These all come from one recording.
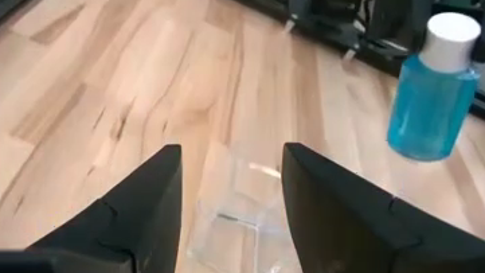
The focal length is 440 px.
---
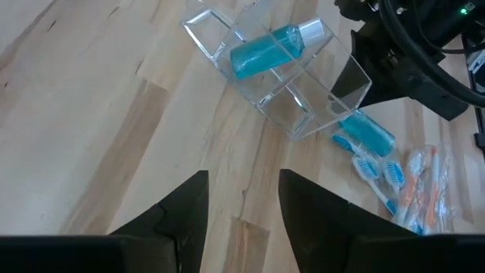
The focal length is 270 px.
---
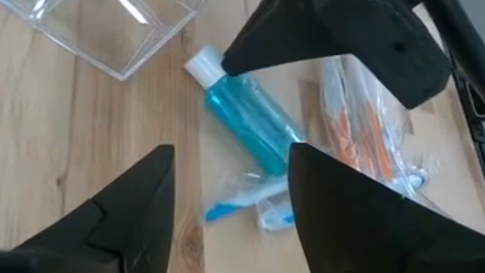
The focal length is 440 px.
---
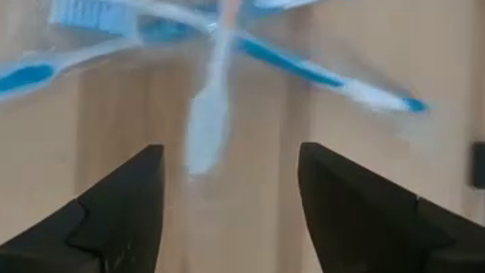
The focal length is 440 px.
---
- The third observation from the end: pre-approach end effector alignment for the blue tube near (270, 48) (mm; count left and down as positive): (-33, -46)
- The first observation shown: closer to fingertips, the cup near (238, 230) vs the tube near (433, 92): tube
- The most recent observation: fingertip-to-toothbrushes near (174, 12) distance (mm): 77
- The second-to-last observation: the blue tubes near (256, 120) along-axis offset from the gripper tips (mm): 149
